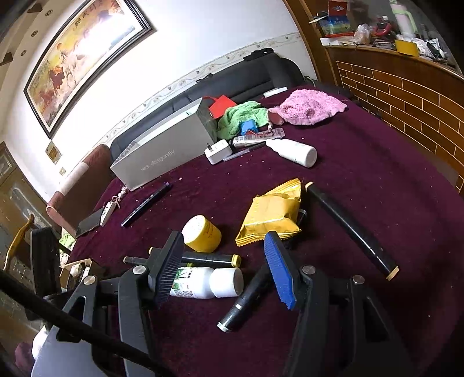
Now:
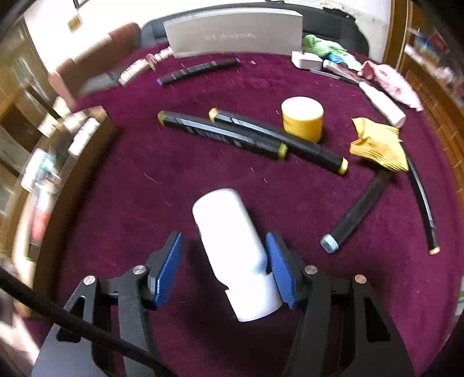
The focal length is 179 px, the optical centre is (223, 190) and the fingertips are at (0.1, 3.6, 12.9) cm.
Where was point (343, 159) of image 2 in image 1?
[233, 255]
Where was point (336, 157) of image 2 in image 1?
[228, 256]
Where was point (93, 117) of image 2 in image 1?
[88, 266]
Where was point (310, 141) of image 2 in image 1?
[208, 252]
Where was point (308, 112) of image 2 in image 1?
[195, 231]
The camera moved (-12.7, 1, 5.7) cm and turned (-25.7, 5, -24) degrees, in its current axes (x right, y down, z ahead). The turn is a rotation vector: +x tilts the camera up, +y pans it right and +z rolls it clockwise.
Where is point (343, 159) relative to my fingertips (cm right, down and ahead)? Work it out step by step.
Same point in image 1: (233, 255)
Lens distortion: too large to triangulate
Depth by eye ≈ 13.6 cm
Right of the camera ≈ 11.1 cm
Down from the camera ≈ -2.8 cm
From the fingertips = (right, down, depth) - fingertips = (11.1, -2.8, 13.6) - (0.1, 3.6, 12.9) = (11.0, -6.4, 0.7) cm
Between the fingers? no
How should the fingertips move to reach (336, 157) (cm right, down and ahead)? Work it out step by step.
Same point in image 1: (228, 256)
Lens distortion: too large to triangulate
Depth by eye ≈ 13.7 cm
Right of the camera ≈ 10.3 cm
Down from the camera ≈ -3.0 cm
From the fingertips = (right, down, depth) - fingertips = (10.3, -3.0, 13.7) - (0.1, 3.6, 12.9) = (10.2, -6.6, 0.8) cm
Between the fingers? no
